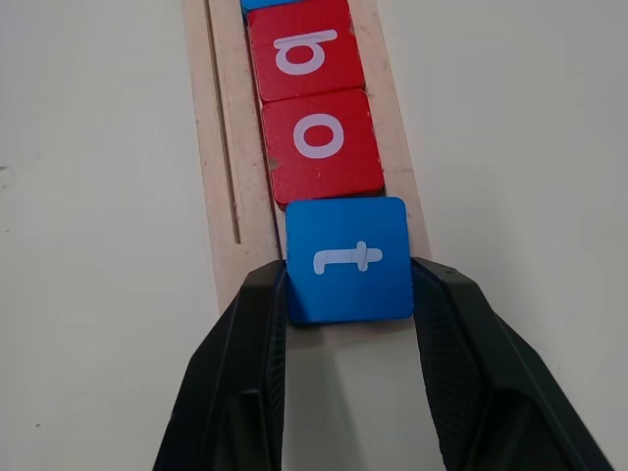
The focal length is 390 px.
Input: How far does the spot at (258, 337) lie from the point of view of this shot (inches)? Leave out the unit.
Output: 2.6
Input: distance camera the spot at (263, 136)
(in inches) Leave out the unit.
Output: 4.6
Input: what's the real distance the spot at (404, 315) to the spot at (152, 265)
(in inches) Leave out the unit.
Output: 3.0
Input: Which one is more in the foreground, the spot at (438, 75) or the spot at (351, 289)?
Output: spot at (351, 289)
Input: What's the camera depth reading for the spot at (373, 27) (inches)? Leave out the unit.
Output: 4.9
